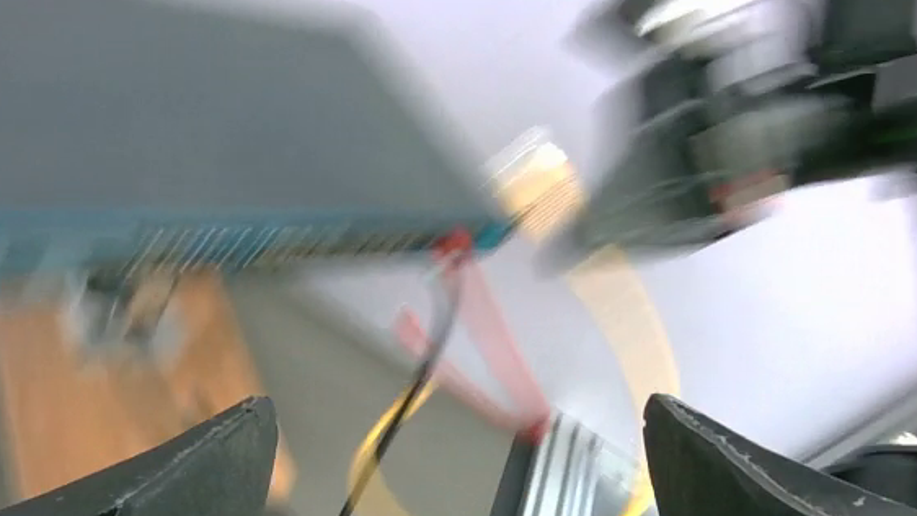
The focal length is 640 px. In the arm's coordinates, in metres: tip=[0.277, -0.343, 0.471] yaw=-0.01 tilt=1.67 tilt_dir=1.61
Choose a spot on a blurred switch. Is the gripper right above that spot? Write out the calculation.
Blurred switch: pixel (168, 116)
Going straight down, the gripper lands: below the image
Offset right in the image ≈ -0.134 m
Offset up in the image ≈ 0.279 m
Image right, in the arm's axes = (cos(yaw), sin(yaw)) = (cos(-0.01), sin(-0.01)) = (1.000, -0.010)
Image up, in the arm's axes = (-sin(yaw), cos(yaw)) = (0.010, 1.000)
Move = offset right × image right + offset up × image up = -0.134 × (1.000, -0.010) + 0.279 × (0.010, 1.000) = (-0.131, 0.280) m
New position = tip + move = (0.277, -0.343) + (-0.131, 0.280) = (0.146, -0.063) m
Distance to move = √((-0.131)² + 0.280²) = 0.309 m
Lined up (within 0.02 m)? 0.309 ≥ 0.02, so no
